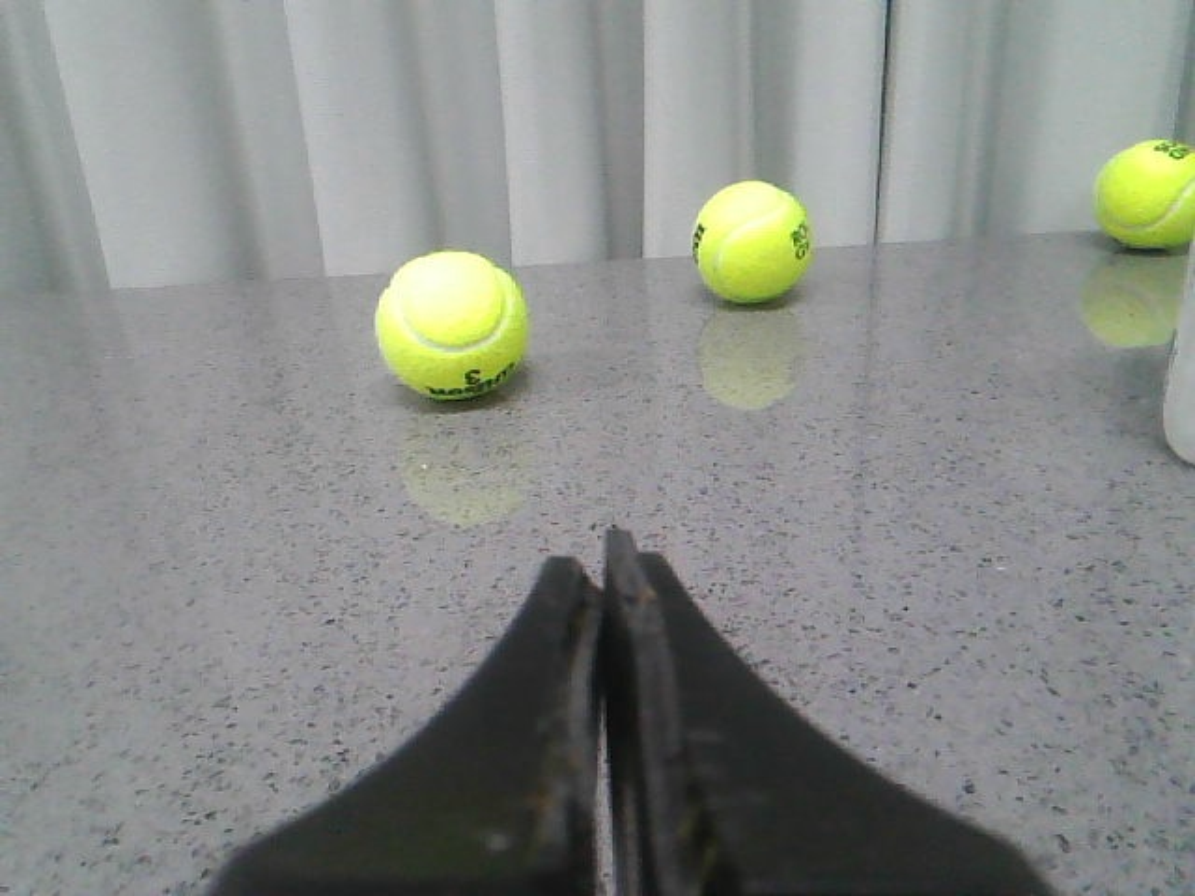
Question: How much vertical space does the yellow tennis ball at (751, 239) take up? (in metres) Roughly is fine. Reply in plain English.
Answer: In this pose, the height of the yellow tennis ball at (751, 239) is 0.06 meters.

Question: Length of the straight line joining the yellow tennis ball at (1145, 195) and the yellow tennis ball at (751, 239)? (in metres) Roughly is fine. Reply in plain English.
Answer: Going straight from the yellow tennis ball at (1145, 195) to the yellow tennis ball at (751, 239) covers 0.26 meters.

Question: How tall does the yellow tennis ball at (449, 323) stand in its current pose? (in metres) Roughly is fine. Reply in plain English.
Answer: The yellow tennis ball at (449, 323) rises 0.06 meters from the tabletop.

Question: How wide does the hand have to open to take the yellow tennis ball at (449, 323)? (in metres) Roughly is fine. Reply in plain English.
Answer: Edge to edge, the yellow tennis ball at (449, 323) spans 0.07 meters.

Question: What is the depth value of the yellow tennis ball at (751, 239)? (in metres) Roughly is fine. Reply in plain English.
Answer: Seen from the camera, the yellow tennis ball at (751, 239) lies at a depth of 0.50 meters.

